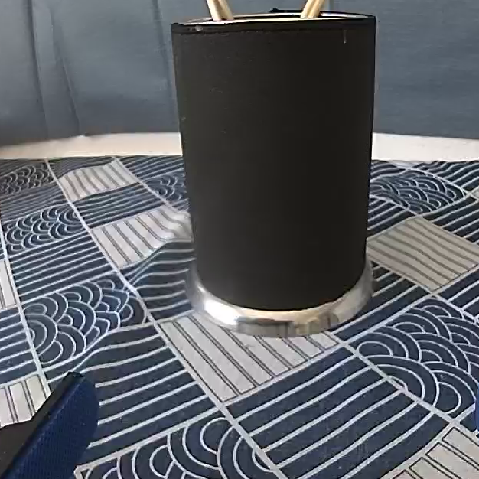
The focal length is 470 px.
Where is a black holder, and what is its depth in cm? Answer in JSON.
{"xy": [274, 171], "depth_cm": 21.4}
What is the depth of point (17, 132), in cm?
61.5
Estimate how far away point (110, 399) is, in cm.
21.0
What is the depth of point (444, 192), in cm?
40.4
